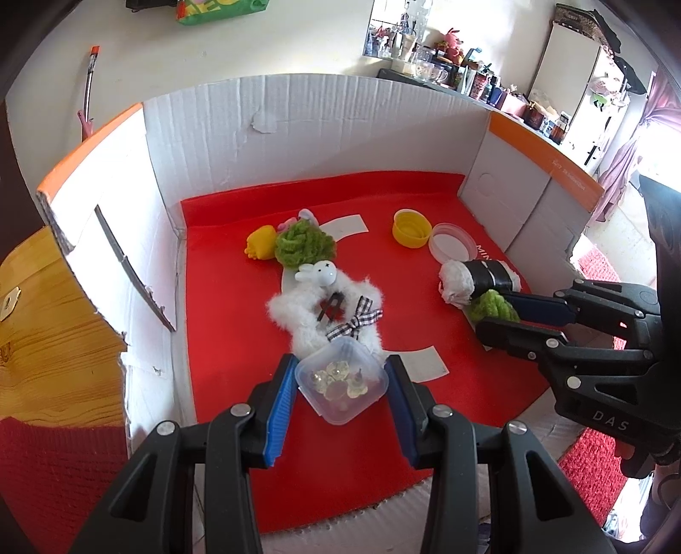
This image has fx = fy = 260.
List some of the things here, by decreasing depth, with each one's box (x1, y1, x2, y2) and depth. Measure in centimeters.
1. clear plastic lid: [429, 223, 478, 264], 19.7 cm
2. yellow plastic cup: [392, 209, 432, 249], 19.3 cm
3. yellow toy: [244, 225, 277, 260], 15.4 cm
4. white fluffy toy: [267, 260, 385, 363], 13.3 cm
5. white cardboard box: [38, 75, 600, 553], 10.3 cm

